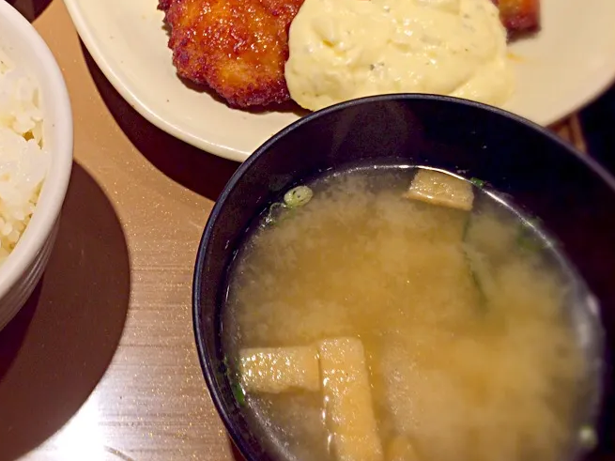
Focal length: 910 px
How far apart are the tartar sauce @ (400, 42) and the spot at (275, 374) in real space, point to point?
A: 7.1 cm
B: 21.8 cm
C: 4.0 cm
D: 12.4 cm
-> D
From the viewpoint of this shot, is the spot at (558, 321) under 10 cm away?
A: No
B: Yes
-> A
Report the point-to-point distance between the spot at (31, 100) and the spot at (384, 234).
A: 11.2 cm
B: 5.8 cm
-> A
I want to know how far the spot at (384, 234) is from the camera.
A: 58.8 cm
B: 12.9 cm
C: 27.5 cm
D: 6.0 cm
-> C
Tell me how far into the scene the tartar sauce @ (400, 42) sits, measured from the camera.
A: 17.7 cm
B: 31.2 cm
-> B
